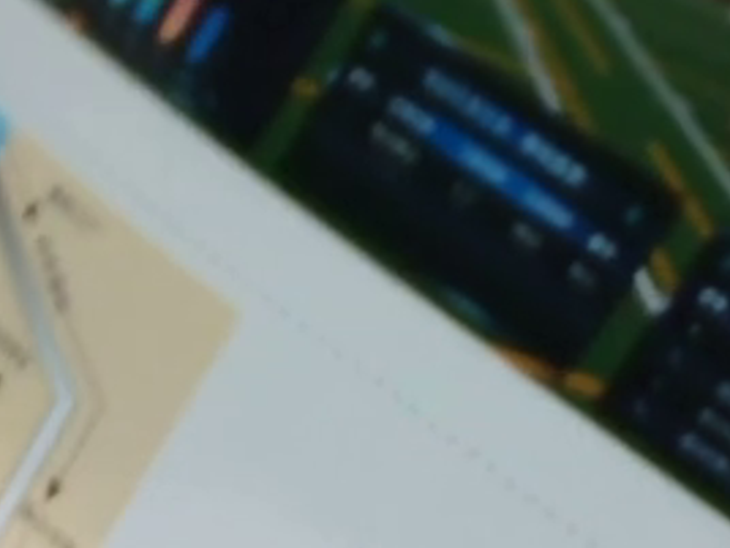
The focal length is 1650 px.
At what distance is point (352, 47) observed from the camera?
0.13 meters

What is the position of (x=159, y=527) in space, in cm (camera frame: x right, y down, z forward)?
(-1.7, 2.1, 13.6)

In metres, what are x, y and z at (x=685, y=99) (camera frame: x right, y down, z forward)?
(0.022, -0.012, 0.118)

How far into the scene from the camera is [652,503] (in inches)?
4.63

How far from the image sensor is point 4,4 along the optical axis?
0.480 ft

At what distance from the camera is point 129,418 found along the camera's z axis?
5.42 inches

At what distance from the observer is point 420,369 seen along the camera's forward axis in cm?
12.6

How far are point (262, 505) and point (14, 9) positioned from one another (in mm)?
49

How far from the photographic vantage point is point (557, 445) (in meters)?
0.12

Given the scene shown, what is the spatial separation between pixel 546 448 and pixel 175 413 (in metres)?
0.03

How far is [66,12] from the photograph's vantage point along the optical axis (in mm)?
143

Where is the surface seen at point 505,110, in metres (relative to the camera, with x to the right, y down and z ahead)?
(0.010, -0.012, 0.124)

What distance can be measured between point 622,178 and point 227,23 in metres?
0.04

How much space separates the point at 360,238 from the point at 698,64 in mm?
28

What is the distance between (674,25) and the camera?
0.389ft

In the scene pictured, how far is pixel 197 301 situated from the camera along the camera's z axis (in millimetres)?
135

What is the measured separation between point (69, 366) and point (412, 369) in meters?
0.03
